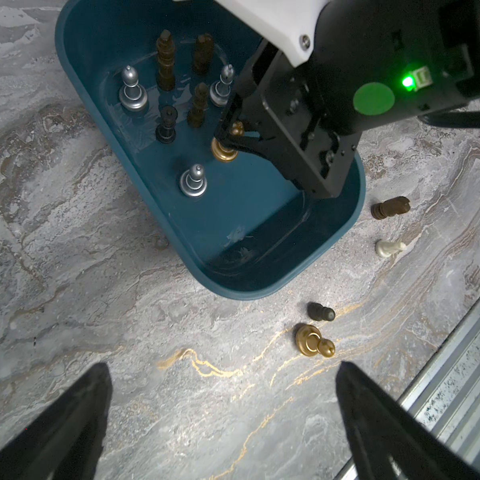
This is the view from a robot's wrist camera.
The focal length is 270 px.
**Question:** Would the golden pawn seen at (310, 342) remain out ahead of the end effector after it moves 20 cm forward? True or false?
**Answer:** False

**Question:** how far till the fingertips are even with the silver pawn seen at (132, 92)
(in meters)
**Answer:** 0.197 m

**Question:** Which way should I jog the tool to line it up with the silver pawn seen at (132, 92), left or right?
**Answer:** Left

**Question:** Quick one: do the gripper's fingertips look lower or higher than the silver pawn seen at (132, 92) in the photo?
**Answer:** Lower

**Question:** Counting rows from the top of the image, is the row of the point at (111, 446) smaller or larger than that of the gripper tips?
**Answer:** Larger

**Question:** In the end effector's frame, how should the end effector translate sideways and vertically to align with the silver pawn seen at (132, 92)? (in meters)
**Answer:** Left: 0.082 m, up: 0.080 m

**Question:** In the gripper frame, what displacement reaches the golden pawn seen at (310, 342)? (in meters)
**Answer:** Right: 0.074 m, down: 0.104 m, forward: 0.106 m

